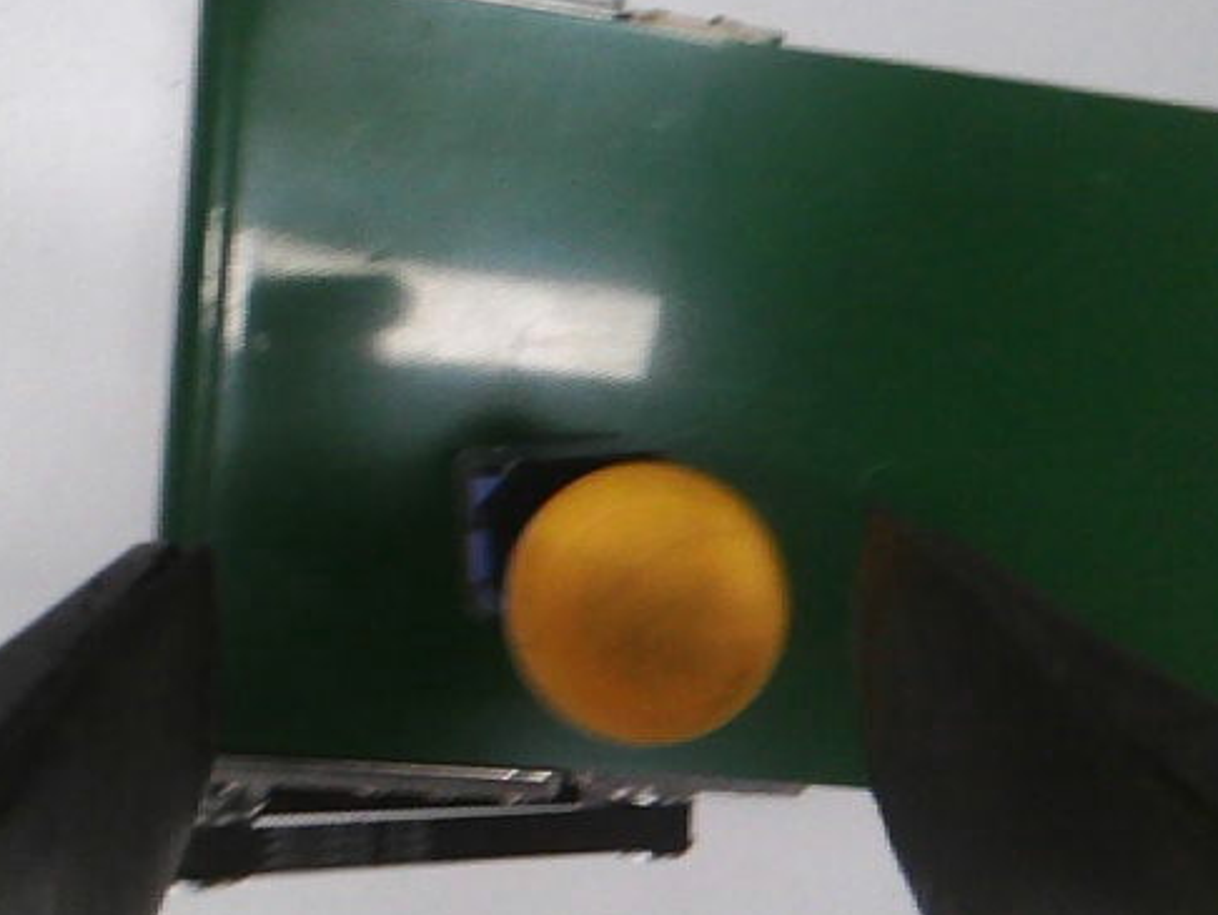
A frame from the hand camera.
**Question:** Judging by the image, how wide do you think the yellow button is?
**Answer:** 37mm.

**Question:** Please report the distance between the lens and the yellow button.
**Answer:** 157mm.

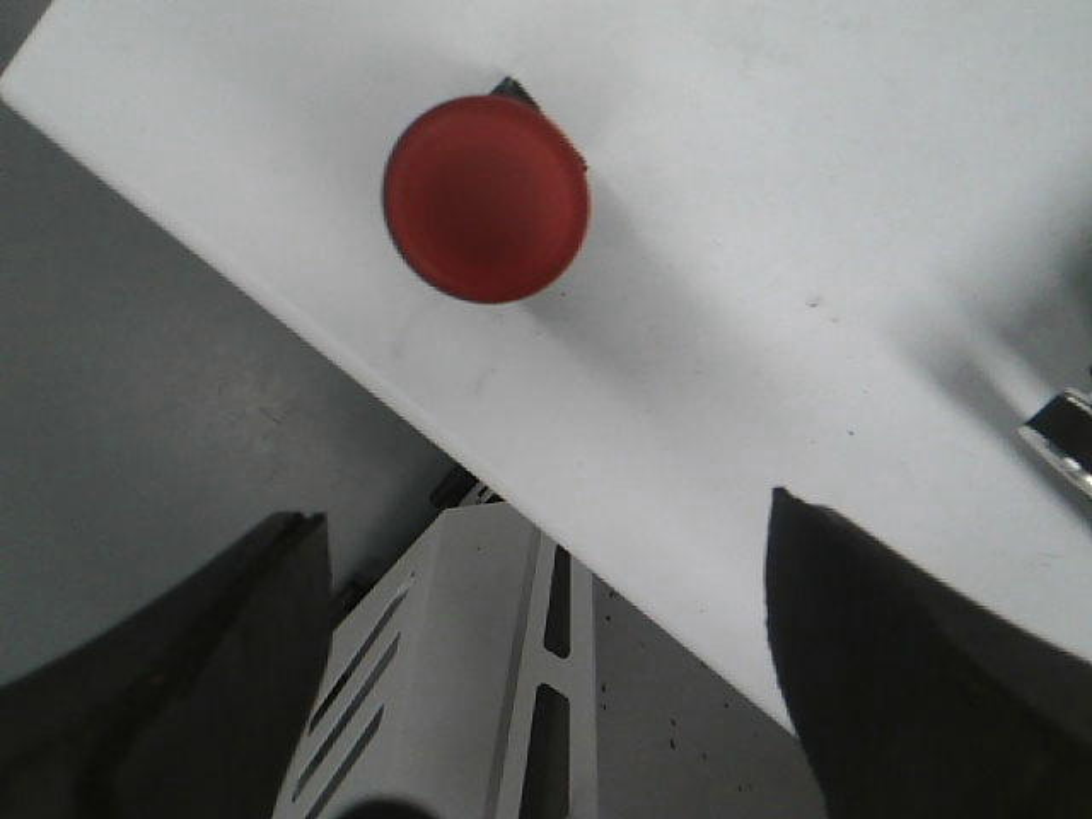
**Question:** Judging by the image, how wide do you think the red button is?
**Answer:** 38mm.

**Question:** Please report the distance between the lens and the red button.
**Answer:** 156mm.

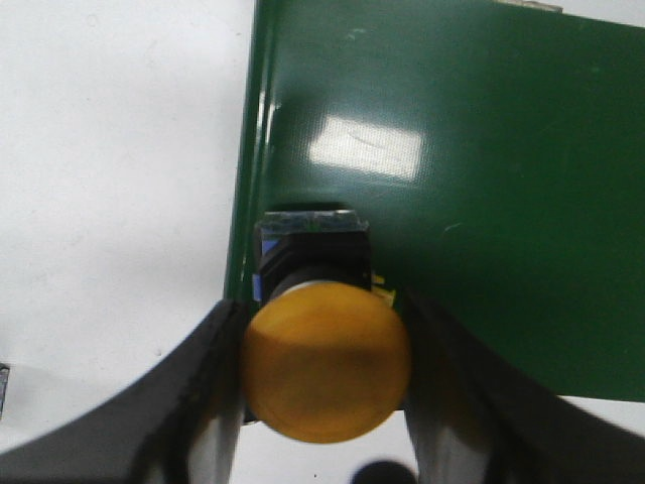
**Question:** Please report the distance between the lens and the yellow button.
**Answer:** 106mm.

